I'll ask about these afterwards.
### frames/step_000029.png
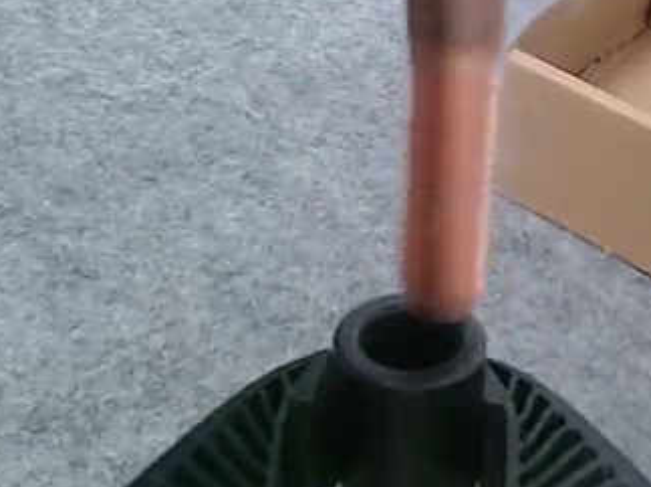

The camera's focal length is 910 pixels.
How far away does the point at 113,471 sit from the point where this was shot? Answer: Its depth is about 29.1 centimetres.
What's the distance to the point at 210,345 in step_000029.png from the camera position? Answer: The camera is 32.5 centimetres from the point at 210,345 in step_000029.png.
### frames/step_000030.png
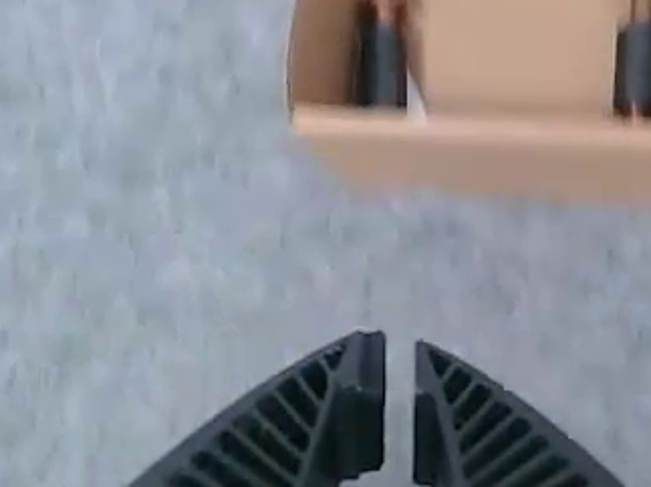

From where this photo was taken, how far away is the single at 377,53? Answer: Estimated at 36.1 centimetres.
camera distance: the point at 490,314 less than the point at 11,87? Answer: yes
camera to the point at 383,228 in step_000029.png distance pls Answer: Around 36.9 centimetres.
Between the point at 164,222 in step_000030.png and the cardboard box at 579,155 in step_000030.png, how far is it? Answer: Close to 17.7 centimetres.
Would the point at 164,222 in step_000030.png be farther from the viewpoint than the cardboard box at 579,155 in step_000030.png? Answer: yes
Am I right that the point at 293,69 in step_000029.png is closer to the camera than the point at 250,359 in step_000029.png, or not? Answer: no
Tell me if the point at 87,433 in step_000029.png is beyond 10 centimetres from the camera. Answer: yes
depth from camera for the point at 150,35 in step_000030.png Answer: I'd estimate 41.3 centimetres.
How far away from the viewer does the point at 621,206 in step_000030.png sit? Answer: About 32.7 centimetres from the camera.
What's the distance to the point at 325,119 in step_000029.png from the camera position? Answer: That's 41.5 centimetres.
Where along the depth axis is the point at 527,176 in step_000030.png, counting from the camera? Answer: I'd estimate 31.5 centimetres.
